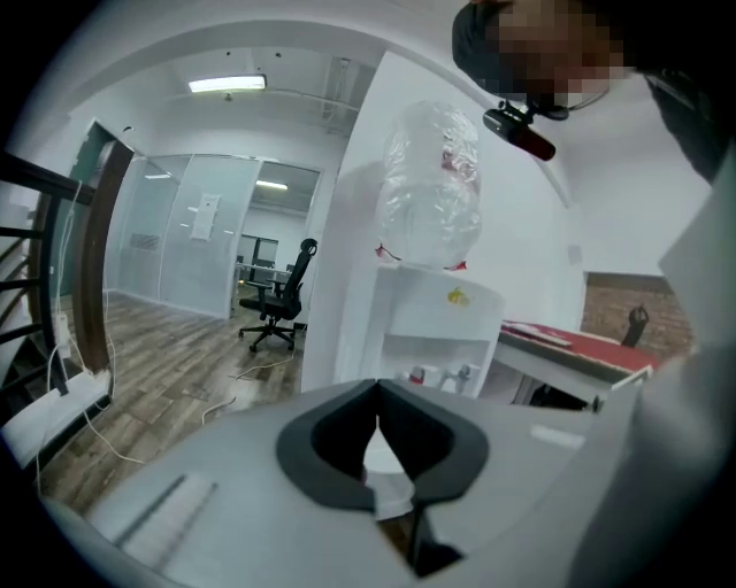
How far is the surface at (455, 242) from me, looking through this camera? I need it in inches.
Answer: about 11.9 inches
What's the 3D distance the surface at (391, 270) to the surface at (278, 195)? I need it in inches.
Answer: about 142.3 inches
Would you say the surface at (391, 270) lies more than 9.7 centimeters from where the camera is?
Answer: yes
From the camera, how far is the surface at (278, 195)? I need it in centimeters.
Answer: about 280.0 centimeters
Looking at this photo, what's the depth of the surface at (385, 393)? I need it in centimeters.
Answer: about 9.2 centimeters
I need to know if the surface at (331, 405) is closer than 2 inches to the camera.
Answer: no
